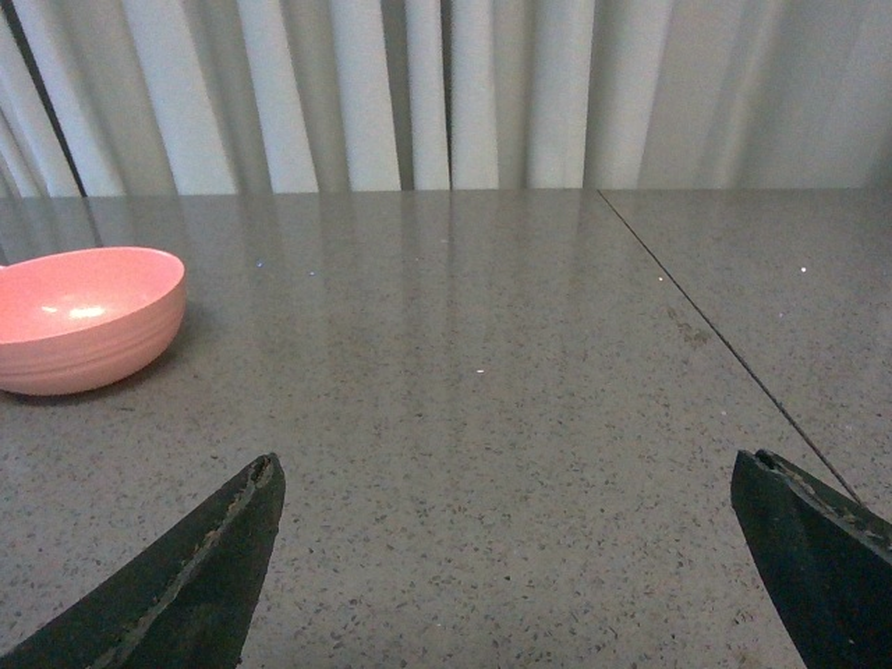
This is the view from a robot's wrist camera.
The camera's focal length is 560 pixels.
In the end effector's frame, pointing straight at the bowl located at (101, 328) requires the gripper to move down.
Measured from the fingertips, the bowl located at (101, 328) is 25.8 cm away.
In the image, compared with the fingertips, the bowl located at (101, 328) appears higher.
